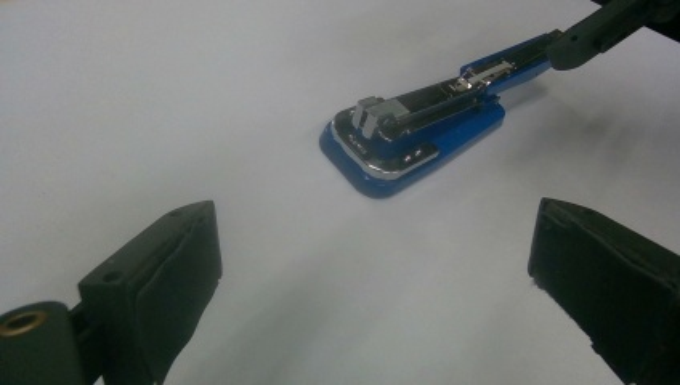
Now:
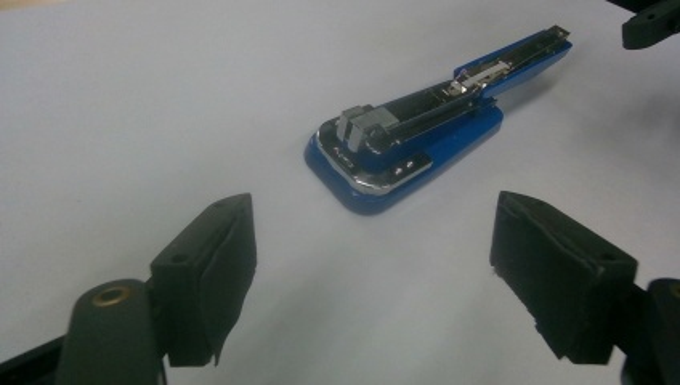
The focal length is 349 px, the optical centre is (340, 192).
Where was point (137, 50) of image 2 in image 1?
[159, 40]
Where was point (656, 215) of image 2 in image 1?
[646, 209]
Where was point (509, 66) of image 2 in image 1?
[512, 66]
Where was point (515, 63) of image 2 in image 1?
[518, 63]
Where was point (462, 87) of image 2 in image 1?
[468, 83]
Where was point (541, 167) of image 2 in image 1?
[540, 161]
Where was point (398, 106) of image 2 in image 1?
[409, 99]
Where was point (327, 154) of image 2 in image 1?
[342, 141]
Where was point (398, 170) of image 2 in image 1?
[407, 158]
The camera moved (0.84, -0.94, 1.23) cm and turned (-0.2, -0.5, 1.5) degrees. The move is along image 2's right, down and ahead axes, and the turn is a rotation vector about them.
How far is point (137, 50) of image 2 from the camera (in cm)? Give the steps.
Same point in image 1: (159, 40)
Lens distortion: small
Corrected for the turn = (159, 40) rotated by (0.2, 0.5, -1.5) degrees = (159, 44)
Shift in x = 159 - 137 = 22 px
Pixels from centre = 159 - 340 = -181 px
Depth = (focal length * move right - pixels from centre * move ahead) / shift = (349 * 0.84 - (-181) * 1.23) / 22 = (293.16 - (-222.63)) / 22 = 515.79 / 22 = 23.4 cm
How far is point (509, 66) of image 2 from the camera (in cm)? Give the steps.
Same point in image 1: (512, 66)
Lens distortion: small
Corrected for the turn = (512, 66) rotated by (0.2, 0.5, -1.5) degrees = (513, 60)
Shift in y = 60 - 66 = -6 px, too small to triangulate
Depth by eye: about 22.8 cm
